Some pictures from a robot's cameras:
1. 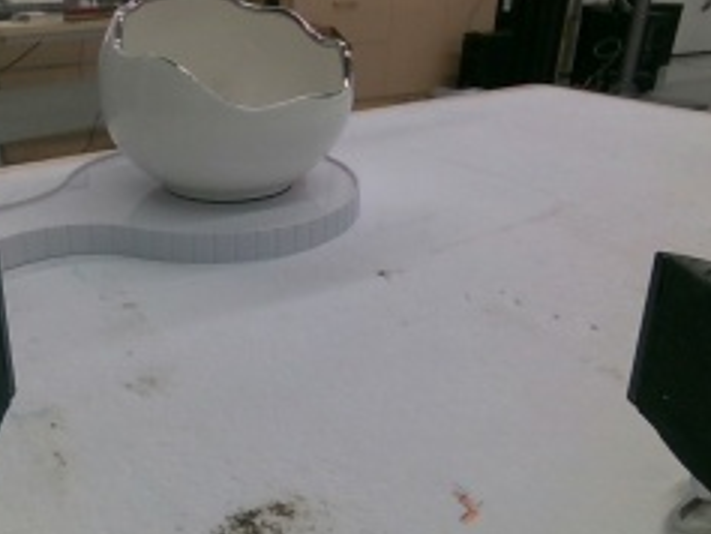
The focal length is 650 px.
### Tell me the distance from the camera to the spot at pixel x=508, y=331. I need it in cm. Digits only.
26.8

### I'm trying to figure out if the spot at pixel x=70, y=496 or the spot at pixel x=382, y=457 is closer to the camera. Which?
spot at pixel x=70, y=496

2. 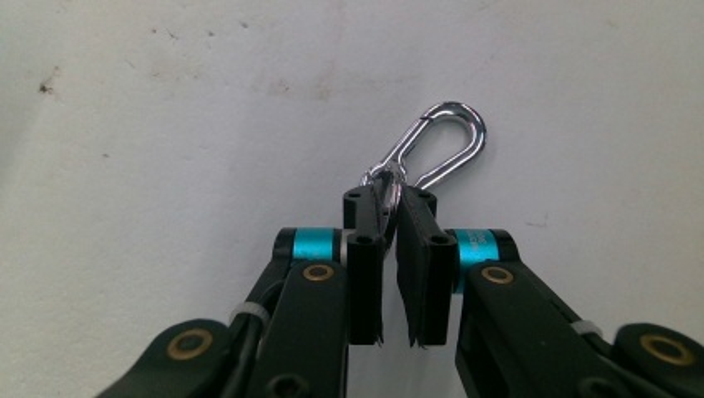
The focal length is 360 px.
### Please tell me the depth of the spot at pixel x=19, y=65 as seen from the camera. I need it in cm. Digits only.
15.2

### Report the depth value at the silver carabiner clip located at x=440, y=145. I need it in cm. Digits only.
12.9

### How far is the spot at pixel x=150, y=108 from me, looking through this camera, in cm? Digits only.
14.1

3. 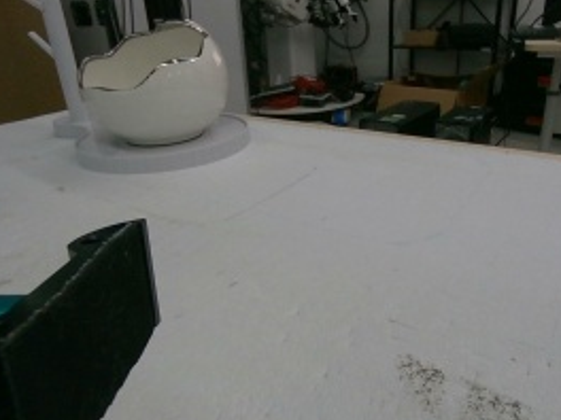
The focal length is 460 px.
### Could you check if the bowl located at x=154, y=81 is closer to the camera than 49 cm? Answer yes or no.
yes

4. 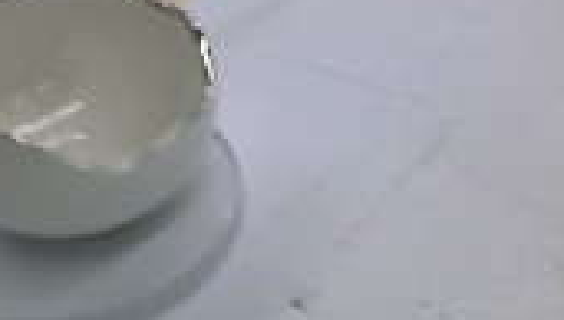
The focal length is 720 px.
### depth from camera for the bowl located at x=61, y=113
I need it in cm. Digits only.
36.0

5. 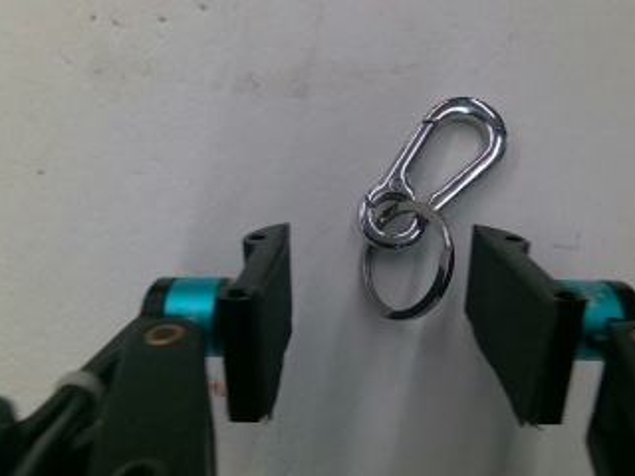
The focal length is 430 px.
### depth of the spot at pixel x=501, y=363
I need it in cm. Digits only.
8.1

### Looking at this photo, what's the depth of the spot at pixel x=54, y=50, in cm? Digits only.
14.9

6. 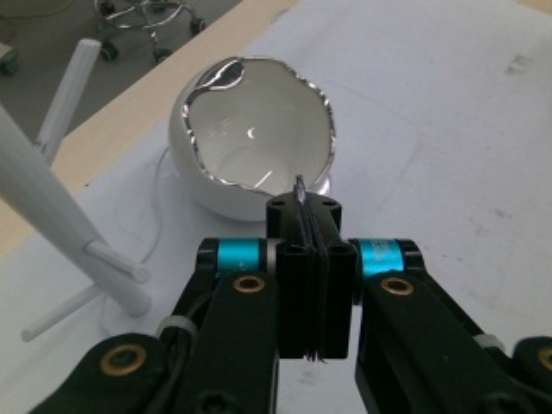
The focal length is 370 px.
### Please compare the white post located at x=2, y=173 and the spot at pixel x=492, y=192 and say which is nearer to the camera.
white post located at x=2, y=173

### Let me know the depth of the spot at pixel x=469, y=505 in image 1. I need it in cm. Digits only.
17.8

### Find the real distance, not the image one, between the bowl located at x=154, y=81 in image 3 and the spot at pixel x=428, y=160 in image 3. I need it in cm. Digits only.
23.3

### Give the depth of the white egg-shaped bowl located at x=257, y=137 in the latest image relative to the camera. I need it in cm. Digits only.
34.8

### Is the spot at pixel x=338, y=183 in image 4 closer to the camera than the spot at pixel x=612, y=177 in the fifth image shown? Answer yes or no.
no

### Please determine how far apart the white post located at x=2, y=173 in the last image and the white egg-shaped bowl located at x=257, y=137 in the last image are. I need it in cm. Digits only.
24.6

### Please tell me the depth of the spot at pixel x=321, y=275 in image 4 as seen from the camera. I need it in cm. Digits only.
32.7

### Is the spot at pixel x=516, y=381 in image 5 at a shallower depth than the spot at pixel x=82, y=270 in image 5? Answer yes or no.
yes

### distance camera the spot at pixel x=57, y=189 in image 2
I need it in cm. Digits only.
13.8

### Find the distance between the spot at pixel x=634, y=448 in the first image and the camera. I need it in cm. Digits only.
21.0

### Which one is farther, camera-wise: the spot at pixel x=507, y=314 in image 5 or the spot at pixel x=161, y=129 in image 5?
spot at pixel x=161, y=129 in image 5

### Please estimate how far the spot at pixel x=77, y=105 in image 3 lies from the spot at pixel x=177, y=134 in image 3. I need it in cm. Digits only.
19.1

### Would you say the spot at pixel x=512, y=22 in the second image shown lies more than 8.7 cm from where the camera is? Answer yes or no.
yes

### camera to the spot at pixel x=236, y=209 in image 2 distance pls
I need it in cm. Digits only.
12.9

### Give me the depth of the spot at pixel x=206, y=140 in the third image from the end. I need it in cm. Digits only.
32.3

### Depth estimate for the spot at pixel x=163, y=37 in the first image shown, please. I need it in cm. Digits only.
35.0

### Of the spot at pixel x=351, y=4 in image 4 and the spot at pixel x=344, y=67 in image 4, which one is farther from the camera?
spot at pixel x=351, y=4 in image 4

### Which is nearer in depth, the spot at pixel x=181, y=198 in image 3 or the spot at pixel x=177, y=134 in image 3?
spot at pixel x=181, y=198 in image 3

